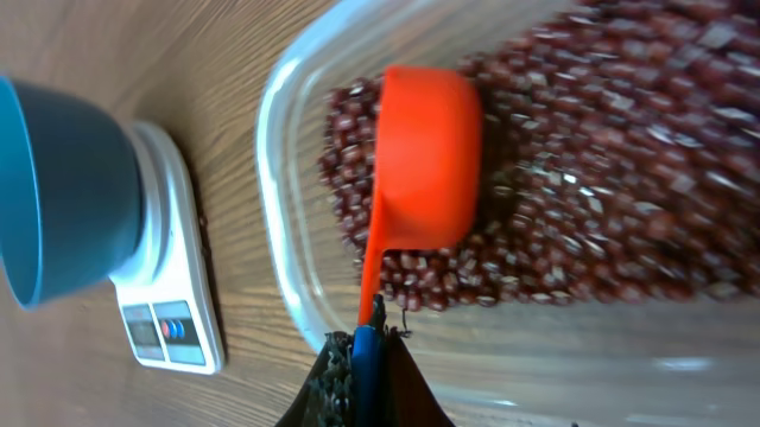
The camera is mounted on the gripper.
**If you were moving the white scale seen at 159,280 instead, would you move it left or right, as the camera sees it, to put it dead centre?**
right

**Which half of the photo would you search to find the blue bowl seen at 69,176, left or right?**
left

